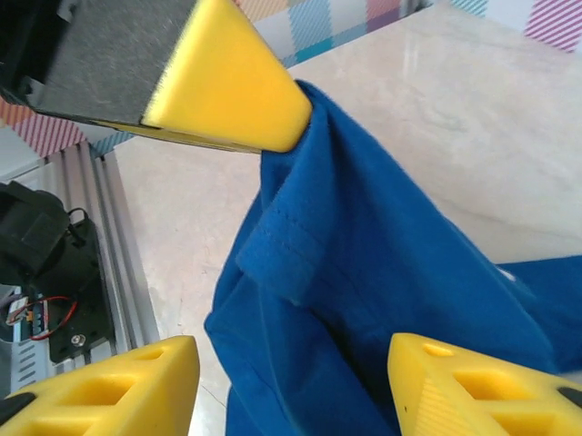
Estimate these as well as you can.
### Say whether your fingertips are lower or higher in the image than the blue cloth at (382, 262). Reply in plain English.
The fingertips are lower in the image.

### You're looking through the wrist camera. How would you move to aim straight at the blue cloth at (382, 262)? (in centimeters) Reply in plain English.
2.8 cm to the right and 1.1 cm up to line up with the blue cloth at (382, 262).

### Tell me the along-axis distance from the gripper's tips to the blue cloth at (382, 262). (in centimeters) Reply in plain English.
2.7 cm more.

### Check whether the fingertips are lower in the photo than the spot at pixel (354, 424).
No.

